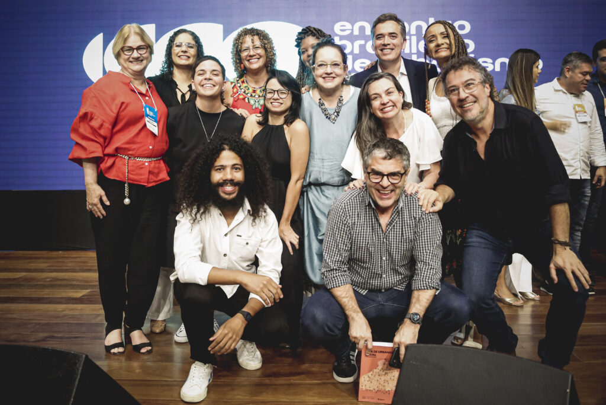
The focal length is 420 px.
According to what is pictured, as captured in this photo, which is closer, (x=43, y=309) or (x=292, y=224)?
(x=292, y=224)

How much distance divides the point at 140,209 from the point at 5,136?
365cm

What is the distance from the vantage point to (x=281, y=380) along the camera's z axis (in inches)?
79.1

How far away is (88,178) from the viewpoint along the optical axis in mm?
2254

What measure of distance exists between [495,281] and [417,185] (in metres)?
0.62

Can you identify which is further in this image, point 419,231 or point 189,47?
point 189,47

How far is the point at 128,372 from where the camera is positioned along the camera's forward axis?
2.10m

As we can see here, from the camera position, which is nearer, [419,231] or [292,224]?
[419,231]

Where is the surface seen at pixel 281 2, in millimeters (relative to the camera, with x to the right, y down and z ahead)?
(-227, -2161, 4500)

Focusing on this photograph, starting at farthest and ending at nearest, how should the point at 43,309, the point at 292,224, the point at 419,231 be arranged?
the point at 43,309 → the point at 292,224 → the point at 419,231

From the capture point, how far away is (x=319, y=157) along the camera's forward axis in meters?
2.38

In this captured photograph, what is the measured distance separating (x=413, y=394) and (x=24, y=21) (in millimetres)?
5669

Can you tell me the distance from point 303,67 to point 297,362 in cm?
194

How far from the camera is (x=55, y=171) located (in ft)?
15.9

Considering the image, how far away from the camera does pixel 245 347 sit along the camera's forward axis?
2164 millimetres

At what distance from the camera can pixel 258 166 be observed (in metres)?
2.15

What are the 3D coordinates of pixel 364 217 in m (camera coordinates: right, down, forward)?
(0.29, 0.07, 1.95)

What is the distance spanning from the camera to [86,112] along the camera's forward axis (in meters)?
2.19

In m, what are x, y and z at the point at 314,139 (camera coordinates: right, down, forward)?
(0.07, -0.36, 2.39)

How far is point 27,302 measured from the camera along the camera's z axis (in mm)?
3180

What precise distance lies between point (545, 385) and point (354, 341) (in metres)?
0.93

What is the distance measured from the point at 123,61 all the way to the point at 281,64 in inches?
95.2

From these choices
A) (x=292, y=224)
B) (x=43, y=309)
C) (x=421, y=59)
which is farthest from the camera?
(x=421, y=59)
